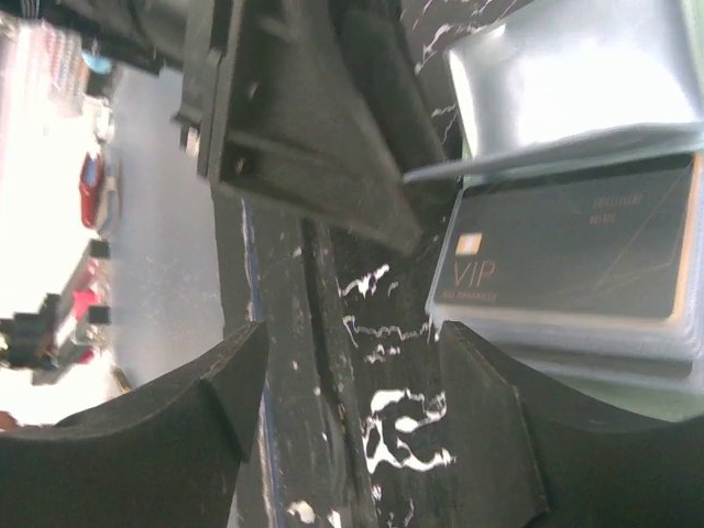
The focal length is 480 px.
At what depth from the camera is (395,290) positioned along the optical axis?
0.824 ft

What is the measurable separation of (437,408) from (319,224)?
0.147 metres

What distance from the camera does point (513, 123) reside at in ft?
0.628

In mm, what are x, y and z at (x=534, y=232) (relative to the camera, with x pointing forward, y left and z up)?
(173, -67, 11)

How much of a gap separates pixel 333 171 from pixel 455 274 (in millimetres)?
66

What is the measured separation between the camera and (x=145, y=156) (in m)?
0.649

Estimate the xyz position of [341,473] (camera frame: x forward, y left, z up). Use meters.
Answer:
(0.272, 0.006, -0.120)

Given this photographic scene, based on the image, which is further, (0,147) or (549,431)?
(0,147)

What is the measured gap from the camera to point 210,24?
0.516ft

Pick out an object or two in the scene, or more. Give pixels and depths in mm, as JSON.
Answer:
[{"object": "black credit card", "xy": [574, 248], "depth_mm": 158}, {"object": "bench", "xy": [386, 424], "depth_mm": 245}]

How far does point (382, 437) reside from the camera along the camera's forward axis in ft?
0.809

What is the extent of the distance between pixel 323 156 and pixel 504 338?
0.094 meters

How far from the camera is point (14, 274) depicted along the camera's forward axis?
197.9 cm

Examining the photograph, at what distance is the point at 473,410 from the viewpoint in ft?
0.352

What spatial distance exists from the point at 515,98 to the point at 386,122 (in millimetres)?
54

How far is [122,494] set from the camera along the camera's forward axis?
0.225 ft

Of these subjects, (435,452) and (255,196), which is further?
(435,452)
